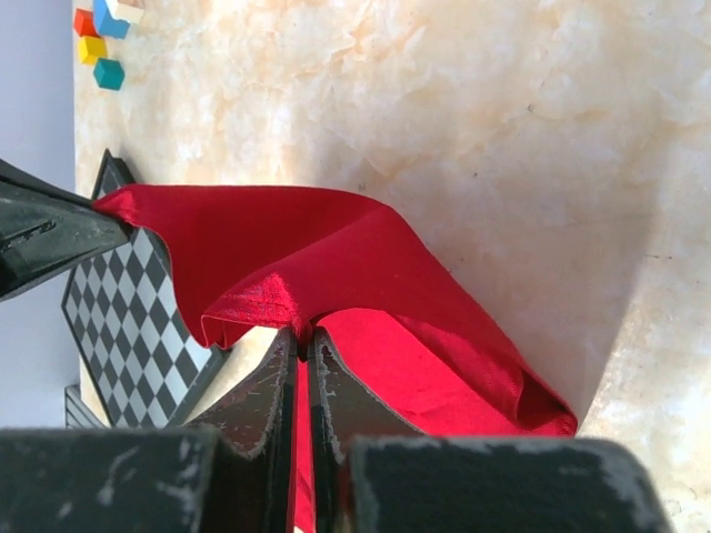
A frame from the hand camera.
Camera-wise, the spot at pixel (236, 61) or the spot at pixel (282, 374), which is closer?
the spot at pixel (282, 374)
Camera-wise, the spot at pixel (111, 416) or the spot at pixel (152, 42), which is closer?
the spot at pixel (152, 42)
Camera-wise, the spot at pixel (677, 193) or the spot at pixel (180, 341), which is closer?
the spot at pixel (677, 193)
